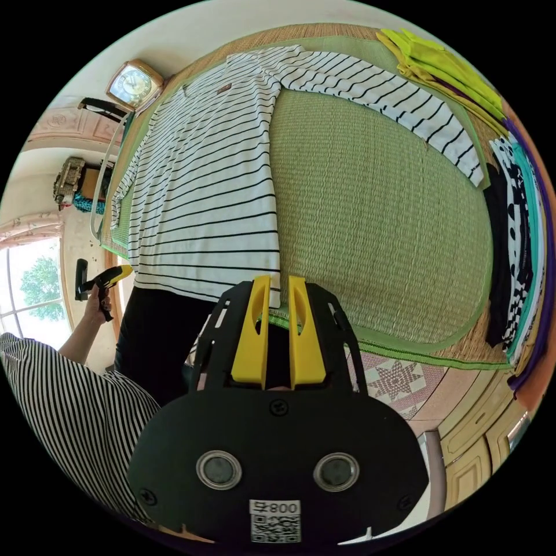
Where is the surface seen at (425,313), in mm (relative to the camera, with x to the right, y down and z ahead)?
(174, 35, 147)

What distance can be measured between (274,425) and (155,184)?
522mm

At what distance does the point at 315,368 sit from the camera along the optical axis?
6.3 cm

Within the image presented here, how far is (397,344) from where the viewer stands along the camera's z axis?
0.164 m

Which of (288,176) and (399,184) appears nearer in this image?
(399,184)

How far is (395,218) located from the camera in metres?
0.151

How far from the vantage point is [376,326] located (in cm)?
17.2

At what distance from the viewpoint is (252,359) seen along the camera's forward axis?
0.214ft

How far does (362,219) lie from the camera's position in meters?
0.165

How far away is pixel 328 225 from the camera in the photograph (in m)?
0.179

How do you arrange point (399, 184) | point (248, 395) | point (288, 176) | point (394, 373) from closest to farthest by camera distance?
point (248, 395)
point (399, 184)
point (288, 176)
point (394, 373)

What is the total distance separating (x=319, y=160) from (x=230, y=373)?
24.1cm

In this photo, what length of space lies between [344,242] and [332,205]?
0.153ft

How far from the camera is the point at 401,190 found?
143 millimetres

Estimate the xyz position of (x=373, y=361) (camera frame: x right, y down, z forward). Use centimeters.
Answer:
(49.5, 40.9, 71.7)

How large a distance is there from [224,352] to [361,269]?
0.164m

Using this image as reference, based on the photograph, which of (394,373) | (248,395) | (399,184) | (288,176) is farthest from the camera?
(394,373)

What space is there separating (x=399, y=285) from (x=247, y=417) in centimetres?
19.2

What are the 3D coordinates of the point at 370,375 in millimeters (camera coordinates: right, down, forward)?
(508, 510, 747)

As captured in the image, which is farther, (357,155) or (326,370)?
(357,155)

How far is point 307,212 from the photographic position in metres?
0.188

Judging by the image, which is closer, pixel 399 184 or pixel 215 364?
pixel 215 364

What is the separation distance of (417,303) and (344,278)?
96 mm
